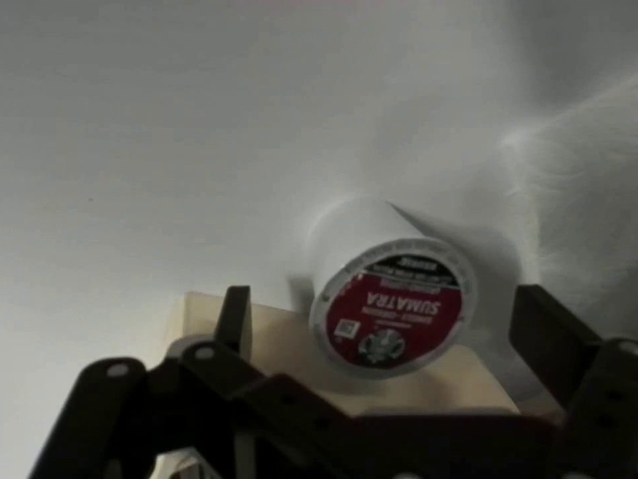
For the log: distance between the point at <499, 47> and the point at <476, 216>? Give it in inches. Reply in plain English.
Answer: The segment joining the point at <499, 47> and the point at <476, 216> has a length of 2.4 in.
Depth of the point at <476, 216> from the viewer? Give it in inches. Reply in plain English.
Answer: From where the picture was taken, the point at <476, 216> is about 7.4 in away.
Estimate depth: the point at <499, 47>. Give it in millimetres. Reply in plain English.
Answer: The camera sees the point at <499, 47> at a depth of 158 mm.
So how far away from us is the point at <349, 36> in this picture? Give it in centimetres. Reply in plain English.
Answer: Relative to the camera, the point at <349, 36> sits at a depth of 14.6 cm.
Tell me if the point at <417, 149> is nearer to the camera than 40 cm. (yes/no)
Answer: Yes
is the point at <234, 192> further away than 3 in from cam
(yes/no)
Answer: Yes
